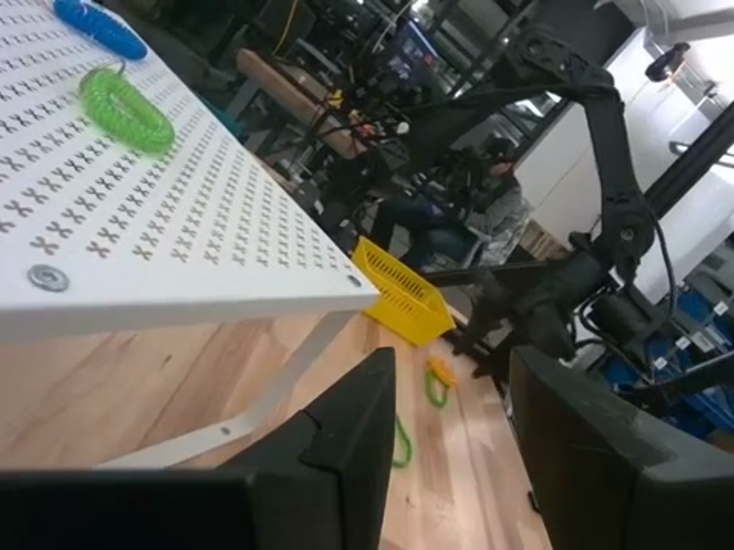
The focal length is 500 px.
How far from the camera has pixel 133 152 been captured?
237 millimetres

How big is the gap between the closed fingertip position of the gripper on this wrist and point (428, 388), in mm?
502

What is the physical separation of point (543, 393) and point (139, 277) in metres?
0.132

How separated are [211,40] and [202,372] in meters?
4.717

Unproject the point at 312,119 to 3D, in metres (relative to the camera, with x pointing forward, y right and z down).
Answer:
(2.026, -0.213, -0.625)

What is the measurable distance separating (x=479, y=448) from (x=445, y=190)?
2.786 meters

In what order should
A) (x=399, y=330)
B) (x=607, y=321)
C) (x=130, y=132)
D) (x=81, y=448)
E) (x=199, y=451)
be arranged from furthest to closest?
(x=399, y=330), (x=607, y=321), (x=199, y=451), (x=81, y=448), (x=130, y=132)

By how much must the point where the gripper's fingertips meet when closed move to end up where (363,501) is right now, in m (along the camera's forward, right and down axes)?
(-0.039, -0.021, 0.011)

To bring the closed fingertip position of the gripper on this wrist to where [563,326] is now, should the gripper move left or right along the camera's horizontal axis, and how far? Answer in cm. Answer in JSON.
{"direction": "right", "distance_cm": 20.7}

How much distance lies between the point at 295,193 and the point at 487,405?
417 mm

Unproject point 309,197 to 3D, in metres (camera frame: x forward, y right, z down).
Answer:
(0.761, -0.084, -0.116)

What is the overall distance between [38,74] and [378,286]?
0.438 metres

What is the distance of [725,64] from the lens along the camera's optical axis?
11.865 feet

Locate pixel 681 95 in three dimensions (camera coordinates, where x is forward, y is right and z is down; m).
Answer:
(4.158, 2.804, -1.608)

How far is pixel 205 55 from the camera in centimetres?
445.0

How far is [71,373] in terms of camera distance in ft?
0.969

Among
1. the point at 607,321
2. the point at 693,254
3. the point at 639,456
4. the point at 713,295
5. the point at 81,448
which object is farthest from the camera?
the point at 713,295

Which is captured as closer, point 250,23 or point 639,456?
point 639,456

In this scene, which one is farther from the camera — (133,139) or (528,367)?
(133,139)

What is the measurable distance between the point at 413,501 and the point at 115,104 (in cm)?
34.8

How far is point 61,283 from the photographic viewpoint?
0.457 feet

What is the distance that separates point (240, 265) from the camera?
0.711 feet

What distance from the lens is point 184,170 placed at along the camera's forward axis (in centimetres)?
25.9

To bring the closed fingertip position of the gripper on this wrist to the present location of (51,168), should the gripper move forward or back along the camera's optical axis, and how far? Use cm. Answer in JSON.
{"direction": "forward", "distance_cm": 7.4}

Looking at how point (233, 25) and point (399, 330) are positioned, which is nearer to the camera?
point (399, 330)

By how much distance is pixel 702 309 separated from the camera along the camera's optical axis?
15.614 ft

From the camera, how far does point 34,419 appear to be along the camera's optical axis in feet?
0.857
